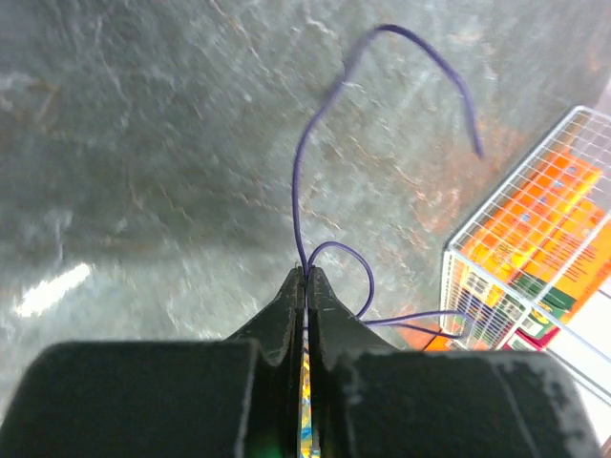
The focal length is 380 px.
Along the camera's viewing axis, the surface at column 431, row 267 is 344 mm out.
From the look of it, the surface at column 476, row 237 is 327 mm from the camera.
Of the surface at column 107, row 135 and the surface at column 268, row 269, nearest the camera position is the surface at column 107, row 135.
The surface at column 221, row 303 lies at roughly 151 mm from the camera.
